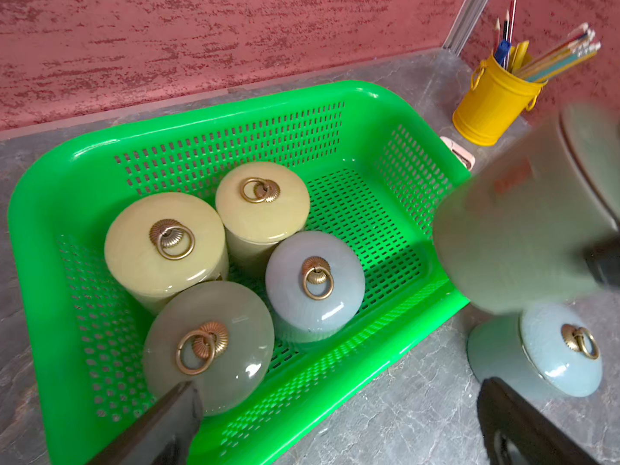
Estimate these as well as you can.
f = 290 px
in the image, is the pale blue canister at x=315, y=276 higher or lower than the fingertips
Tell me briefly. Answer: In the image, the pale blue canister at x=315, y=276 appears higher than the fingertips.
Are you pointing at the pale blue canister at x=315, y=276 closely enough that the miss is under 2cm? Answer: no
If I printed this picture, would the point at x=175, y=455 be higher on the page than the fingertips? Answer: No.
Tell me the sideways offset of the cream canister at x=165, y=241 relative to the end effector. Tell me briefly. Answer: 12.4cm left to line up with the cream canister at x=165, y=241.
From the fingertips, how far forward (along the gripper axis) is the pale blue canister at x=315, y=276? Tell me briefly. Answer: Close to 12.2cm.
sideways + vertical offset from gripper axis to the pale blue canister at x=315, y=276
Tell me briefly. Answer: Move 1.8cm left and 4.4cm down.
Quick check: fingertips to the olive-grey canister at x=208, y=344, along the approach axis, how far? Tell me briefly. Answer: About 7.0cm, forward only.
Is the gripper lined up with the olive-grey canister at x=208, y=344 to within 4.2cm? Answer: no
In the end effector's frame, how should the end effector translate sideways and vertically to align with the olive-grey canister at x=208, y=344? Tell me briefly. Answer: It's 8.2cm left and 5.4cm down in the gripper's frame.
